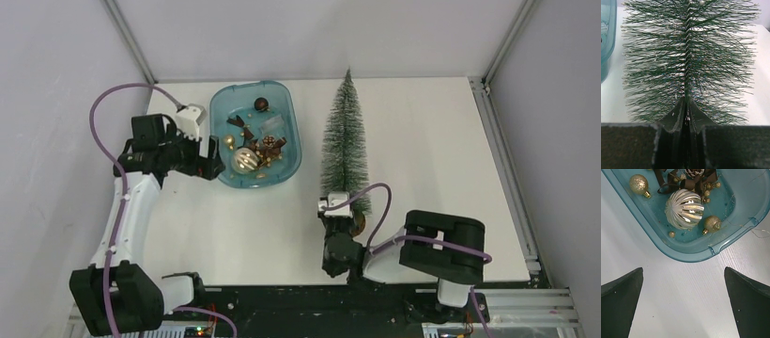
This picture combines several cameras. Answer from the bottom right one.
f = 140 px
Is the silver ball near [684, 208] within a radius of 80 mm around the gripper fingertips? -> No
